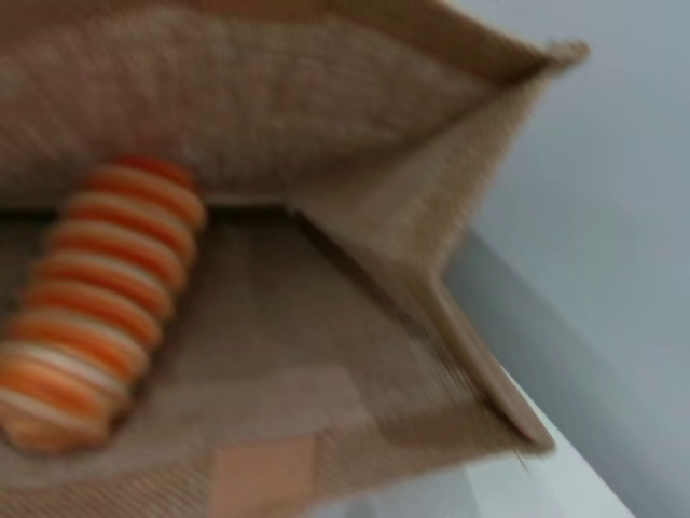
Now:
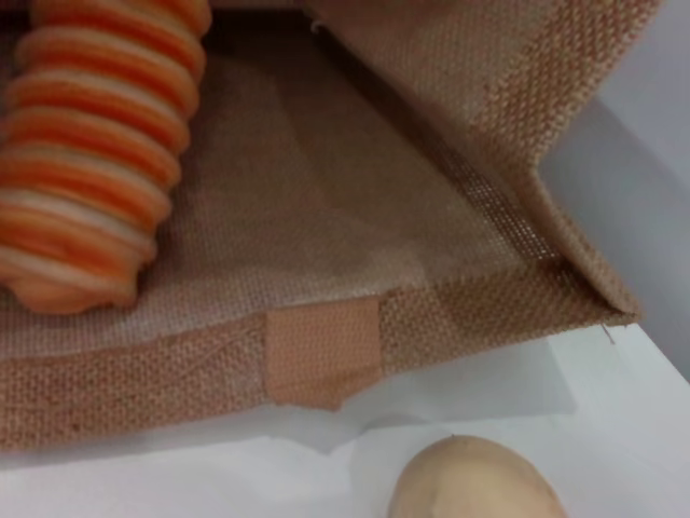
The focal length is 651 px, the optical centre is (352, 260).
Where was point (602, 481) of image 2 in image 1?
out of view
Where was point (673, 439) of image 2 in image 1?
out of view
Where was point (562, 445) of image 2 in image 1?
out of view
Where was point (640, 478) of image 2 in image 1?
out of view
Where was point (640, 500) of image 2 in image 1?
out of view
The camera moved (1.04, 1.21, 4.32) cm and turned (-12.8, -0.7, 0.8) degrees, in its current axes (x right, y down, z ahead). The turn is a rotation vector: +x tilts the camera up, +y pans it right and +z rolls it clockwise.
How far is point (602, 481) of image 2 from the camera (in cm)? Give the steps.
Match in image 1: out of view, so can't triangulate
Estimated depth ≈ 21.2 cm
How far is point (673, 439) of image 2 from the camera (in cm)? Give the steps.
Match in image 1: out of view, so can't triangulate
Estimated depth ≈ 22.9 cm
